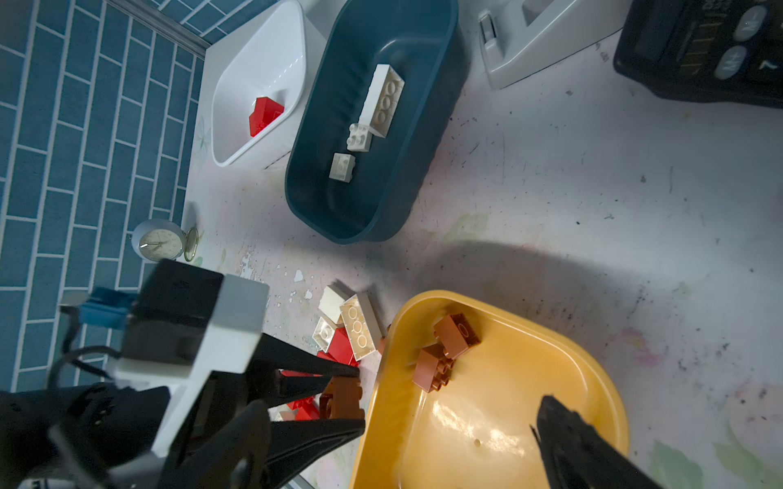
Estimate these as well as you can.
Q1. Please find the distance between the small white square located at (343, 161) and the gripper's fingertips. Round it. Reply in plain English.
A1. 32 centimetres from the fingertips.

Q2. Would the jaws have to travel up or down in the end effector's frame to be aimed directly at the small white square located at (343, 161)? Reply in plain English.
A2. Go up.

